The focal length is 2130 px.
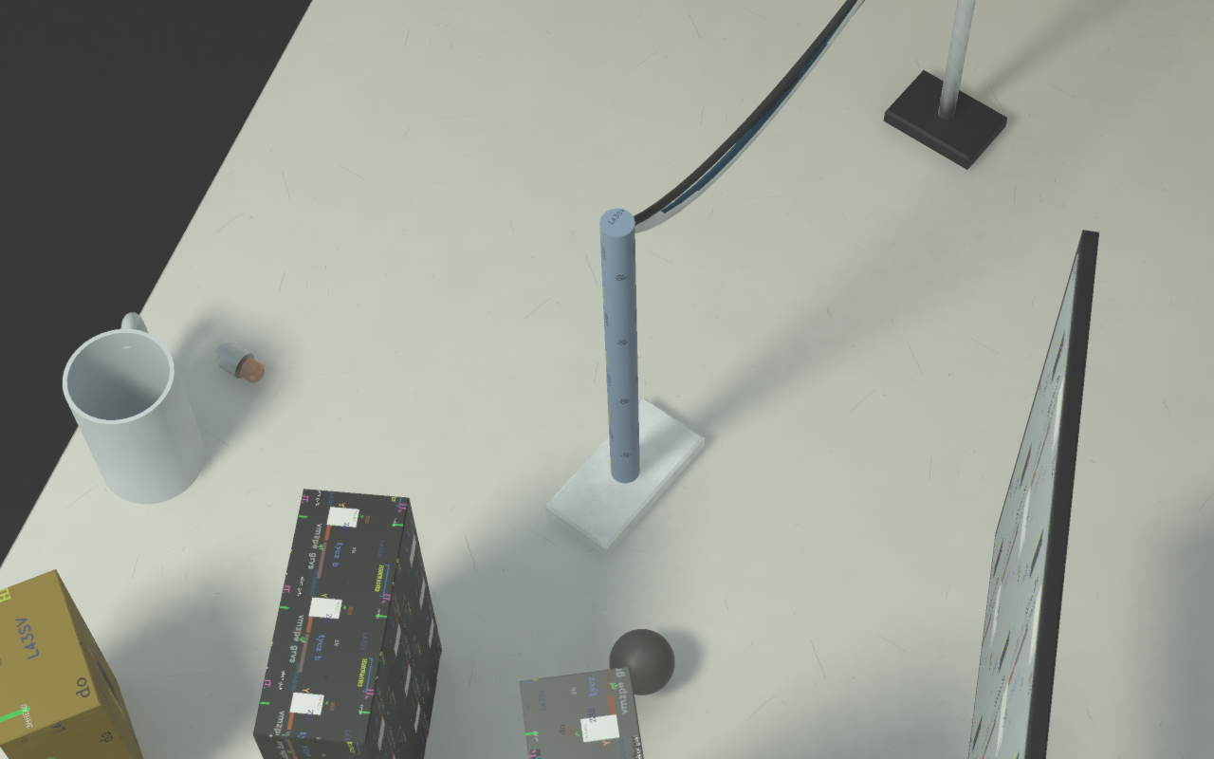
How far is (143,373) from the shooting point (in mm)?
1461

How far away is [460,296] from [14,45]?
1.156 meters

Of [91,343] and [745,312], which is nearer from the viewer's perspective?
[91,343]

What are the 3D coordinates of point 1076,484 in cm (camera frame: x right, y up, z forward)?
(32.3, -7.2, 146.5)

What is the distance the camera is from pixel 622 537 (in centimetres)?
144.8

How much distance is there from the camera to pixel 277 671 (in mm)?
1175

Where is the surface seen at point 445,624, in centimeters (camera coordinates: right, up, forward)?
(-10.8, -16.4, 142.1)

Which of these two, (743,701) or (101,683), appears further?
(743,701)

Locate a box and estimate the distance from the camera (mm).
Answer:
[351, 636], 1185 mm

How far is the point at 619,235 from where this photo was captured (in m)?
1.209

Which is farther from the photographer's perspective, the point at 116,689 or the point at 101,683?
the point at 116,689

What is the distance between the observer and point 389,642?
120.1 centimetres

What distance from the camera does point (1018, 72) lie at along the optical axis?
1.656 metres

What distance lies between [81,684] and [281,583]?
23.4 cm

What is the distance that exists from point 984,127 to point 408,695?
2.115ft

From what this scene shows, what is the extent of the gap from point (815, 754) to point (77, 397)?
1.779ft

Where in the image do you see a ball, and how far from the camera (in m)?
[644,659], 1.360 m

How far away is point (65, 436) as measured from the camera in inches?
87.29

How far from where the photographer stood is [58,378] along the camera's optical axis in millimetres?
2255
